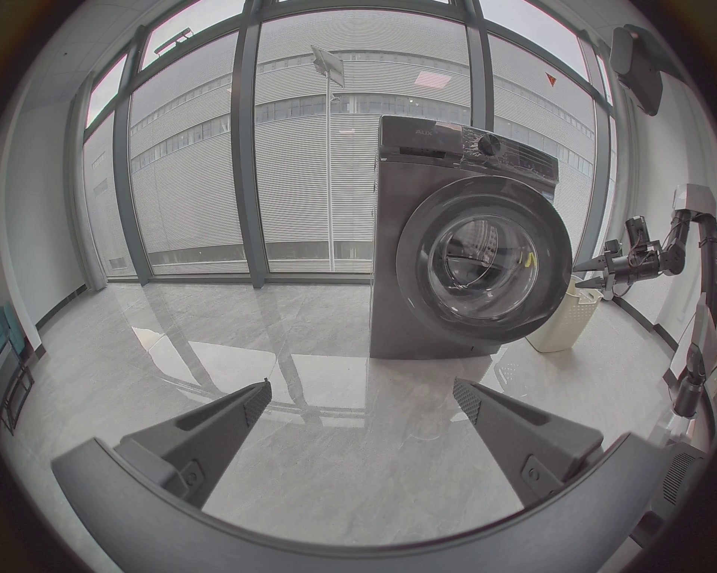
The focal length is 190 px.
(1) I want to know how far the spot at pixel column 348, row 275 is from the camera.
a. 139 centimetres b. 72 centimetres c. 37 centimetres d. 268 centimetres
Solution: a
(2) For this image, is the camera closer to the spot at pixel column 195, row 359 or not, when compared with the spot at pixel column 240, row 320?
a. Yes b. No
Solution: a
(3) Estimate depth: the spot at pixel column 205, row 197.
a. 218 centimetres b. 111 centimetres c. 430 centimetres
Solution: b
